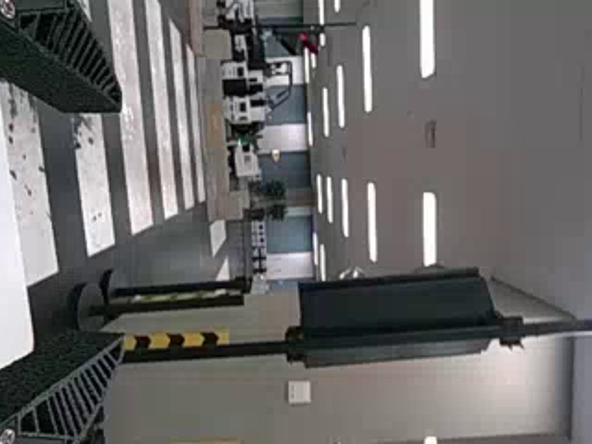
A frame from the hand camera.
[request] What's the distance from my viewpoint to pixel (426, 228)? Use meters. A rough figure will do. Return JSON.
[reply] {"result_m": 4.30}
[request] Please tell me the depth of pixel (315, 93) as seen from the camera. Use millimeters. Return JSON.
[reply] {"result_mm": 12453}
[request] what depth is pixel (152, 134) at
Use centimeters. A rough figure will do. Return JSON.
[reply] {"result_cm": 364}
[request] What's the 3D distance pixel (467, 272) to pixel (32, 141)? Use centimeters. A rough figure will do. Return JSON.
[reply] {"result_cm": 197}
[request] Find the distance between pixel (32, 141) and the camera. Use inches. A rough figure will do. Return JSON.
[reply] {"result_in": 70}
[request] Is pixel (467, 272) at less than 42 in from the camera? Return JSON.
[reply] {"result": false}
